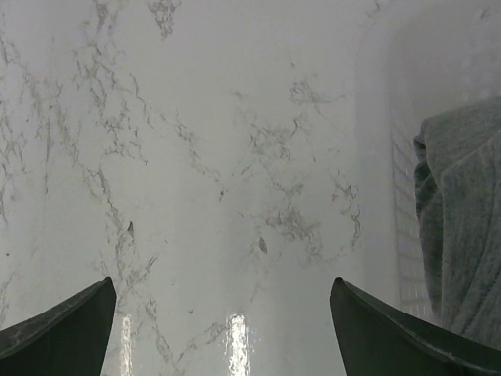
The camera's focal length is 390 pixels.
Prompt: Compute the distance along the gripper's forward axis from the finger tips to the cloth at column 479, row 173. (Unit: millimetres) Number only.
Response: 35

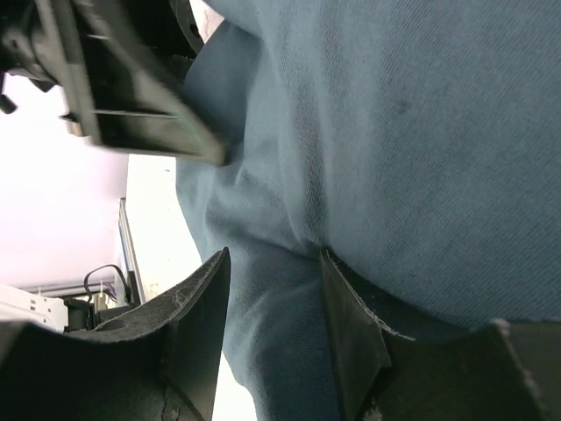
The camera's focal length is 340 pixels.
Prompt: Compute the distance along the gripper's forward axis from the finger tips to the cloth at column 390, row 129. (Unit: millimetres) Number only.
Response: 11

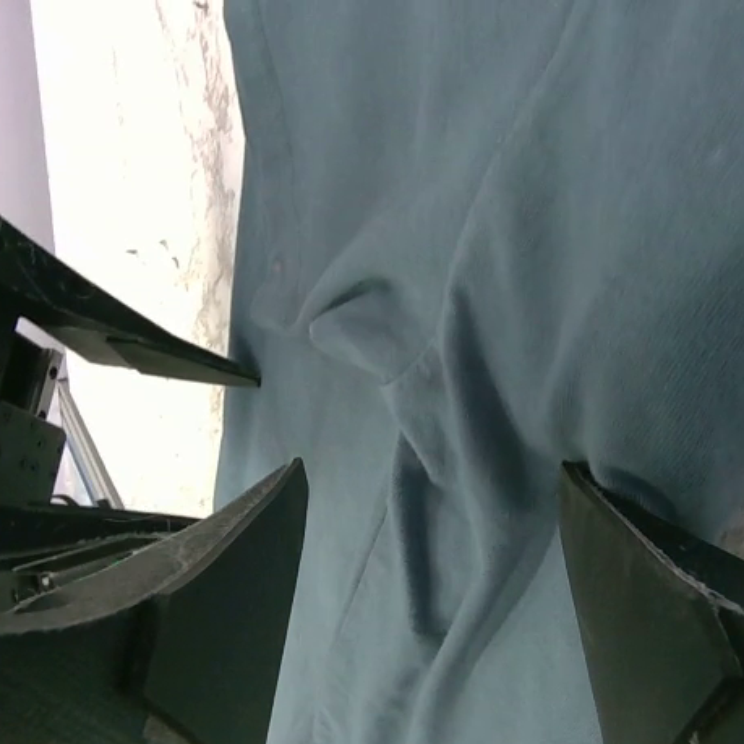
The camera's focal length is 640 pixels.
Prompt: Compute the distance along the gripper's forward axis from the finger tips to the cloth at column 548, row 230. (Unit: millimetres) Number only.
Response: 35

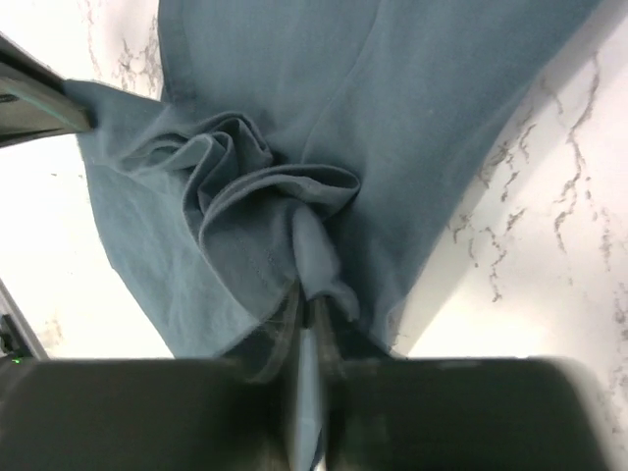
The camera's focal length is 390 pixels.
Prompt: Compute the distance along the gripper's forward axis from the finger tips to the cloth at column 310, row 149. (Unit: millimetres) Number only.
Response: 78

